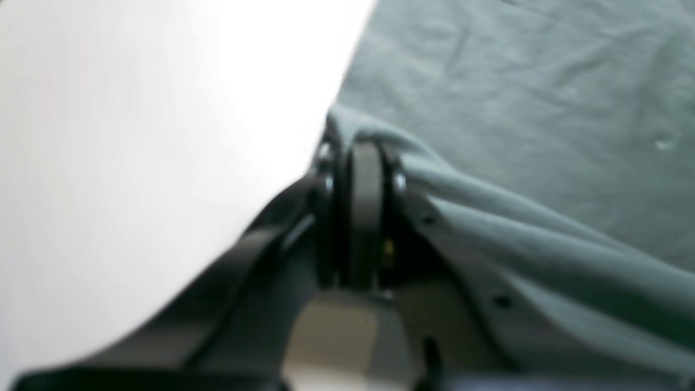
[request] Of the two, the point at (111, 134) and the point at (676, 0), which is closest to the camera?
(A) the point at (676, 0)
(B) the point at (111, 134)
[reply] (B)
[request] Is the point at (350, 266) or the point at (648, 228) the nearer one?
(A) the point at (648, 228)
(B) the point at (350, 266)
[reply] (B)
[request] The point at (264, 55) — depth?
(A) 7.6 cm
(B) 4.5 cm
(C) 21.8 cm
(D) 12.9 cm
[reply] (C)
